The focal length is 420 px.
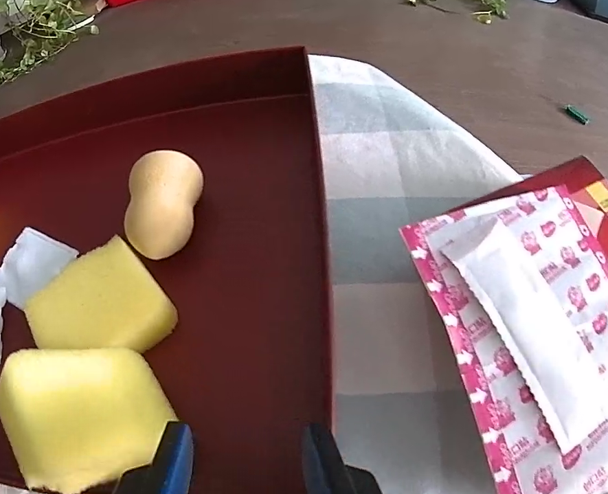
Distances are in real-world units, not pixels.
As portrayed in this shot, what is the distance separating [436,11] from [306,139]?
135.1 cm

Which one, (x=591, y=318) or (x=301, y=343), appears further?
(x=301, y=343)

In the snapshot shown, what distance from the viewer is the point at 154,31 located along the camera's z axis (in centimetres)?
133.4

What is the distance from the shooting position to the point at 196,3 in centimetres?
142.1

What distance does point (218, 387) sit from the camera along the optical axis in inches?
6.91

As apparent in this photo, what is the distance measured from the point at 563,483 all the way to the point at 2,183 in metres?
0.389

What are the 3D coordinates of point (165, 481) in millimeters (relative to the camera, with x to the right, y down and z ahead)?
(-30, 51, 78)

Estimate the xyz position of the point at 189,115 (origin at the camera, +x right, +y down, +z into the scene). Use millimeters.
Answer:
(-76, -95, 280)

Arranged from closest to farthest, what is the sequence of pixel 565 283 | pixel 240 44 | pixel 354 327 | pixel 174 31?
pixel 565 283
pixel 354 327
pixel 240 44
pixel 174 31

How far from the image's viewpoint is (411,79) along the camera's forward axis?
1.036 metres

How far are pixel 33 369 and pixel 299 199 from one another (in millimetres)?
156

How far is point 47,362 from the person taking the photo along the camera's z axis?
0.129 meters

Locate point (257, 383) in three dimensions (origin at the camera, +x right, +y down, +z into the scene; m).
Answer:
(-0.020, 0.059, 0.176)

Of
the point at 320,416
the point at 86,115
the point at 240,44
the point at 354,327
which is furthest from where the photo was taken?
the point at 240,44

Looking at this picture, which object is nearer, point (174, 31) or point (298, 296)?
point (298, 296)

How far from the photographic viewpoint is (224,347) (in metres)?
0.185

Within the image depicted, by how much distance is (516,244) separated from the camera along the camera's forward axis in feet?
0.489

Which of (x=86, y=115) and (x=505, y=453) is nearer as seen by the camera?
(x=505, y=453)

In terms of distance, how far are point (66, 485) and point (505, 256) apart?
0.177m

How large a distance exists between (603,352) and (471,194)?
122mm

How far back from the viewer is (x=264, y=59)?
0.831 feet

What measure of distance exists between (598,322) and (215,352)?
0.165 meters

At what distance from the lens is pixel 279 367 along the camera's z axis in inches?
7.02
